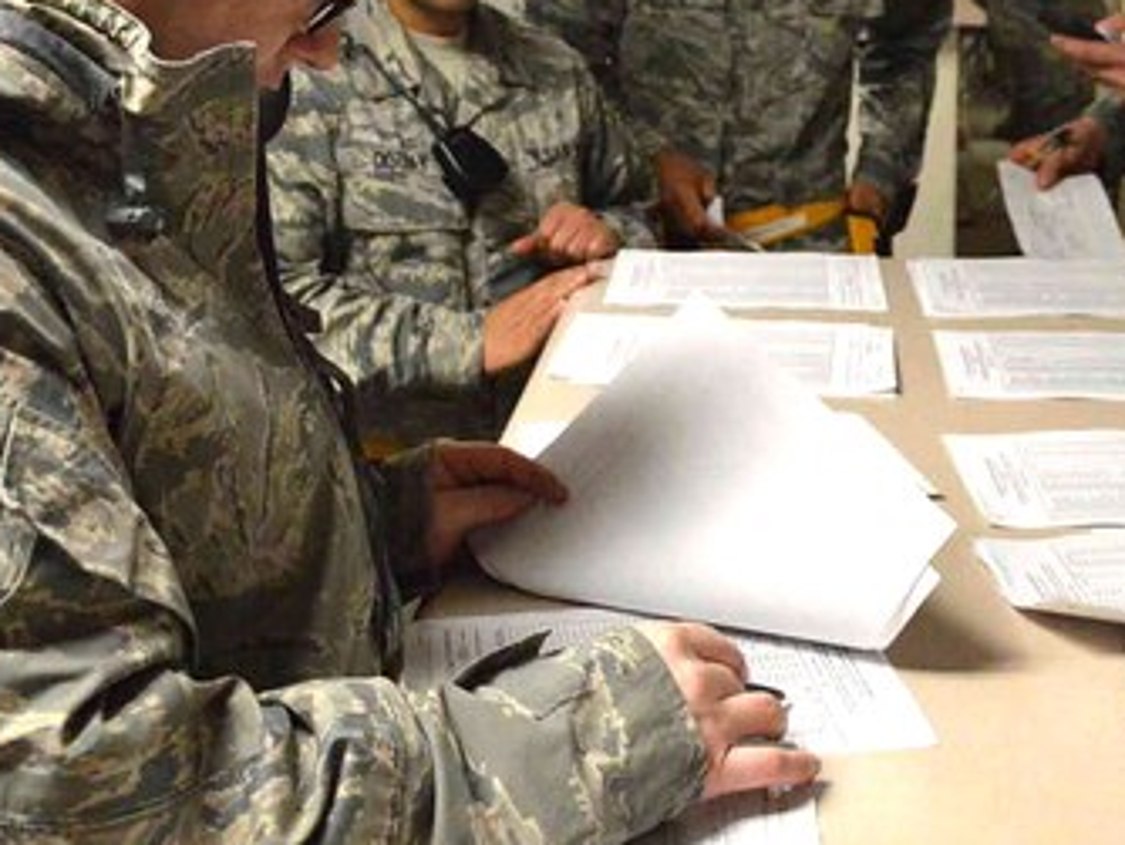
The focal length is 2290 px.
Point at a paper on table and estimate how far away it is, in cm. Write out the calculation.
Position in the image: (783, 664)
Endpoints: (405, 631), (931, 725)
Span in the image = √((931 - 405)² + (725 - 631)²) = 534 px
Physical span ≈ 27.3 cm
Depth = focal length × physical span / span in the image = 2290 × 27.3 / 534 = 117.1 cm
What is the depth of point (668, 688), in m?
1.034
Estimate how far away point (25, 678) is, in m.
0.866
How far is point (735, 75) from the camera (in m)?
2.606
